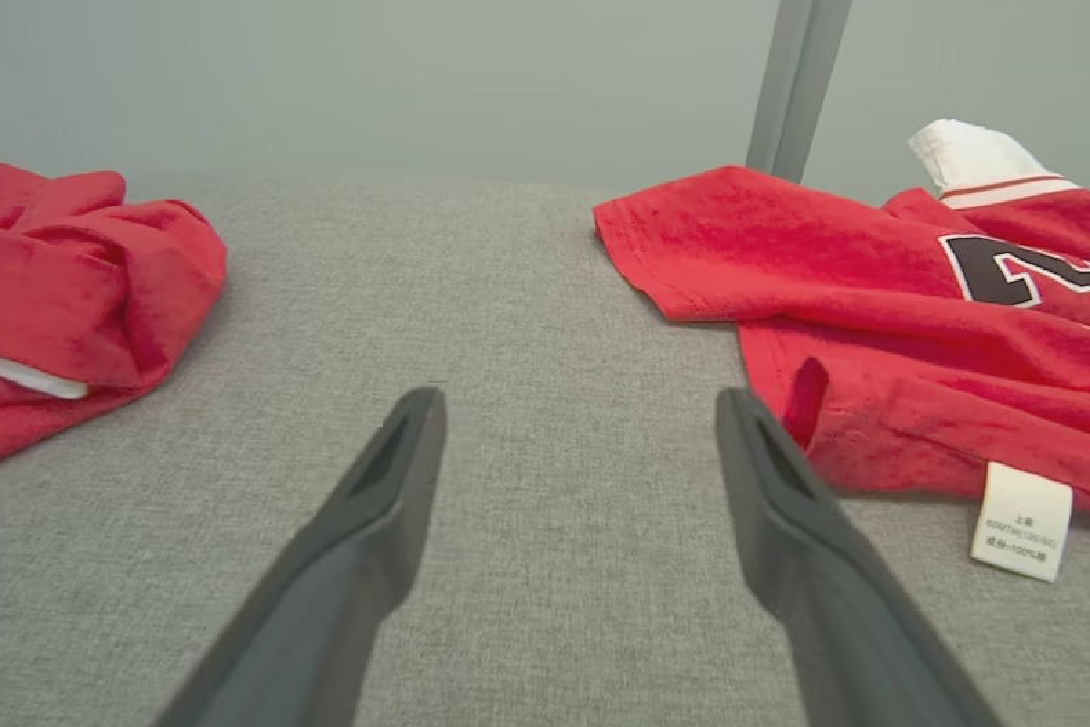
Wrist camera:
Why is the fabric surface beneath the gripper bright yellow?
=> The fabric surface is grey, not bright yellow.
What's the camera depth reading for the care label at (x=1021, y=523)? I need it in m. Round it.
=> 0.20 m.
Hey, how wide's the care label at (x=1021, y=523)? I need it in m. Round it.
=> 0.03 m.
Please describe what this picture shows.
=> Two grey gripper fingers extend over a grey fabric surface, with red fabric items lying to the left and right.
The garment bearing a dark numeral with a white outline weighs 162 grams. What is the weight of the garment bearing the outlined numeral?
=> 162 grams
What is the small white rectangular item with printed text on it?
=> A garment label
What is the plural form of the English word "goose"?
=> Geese
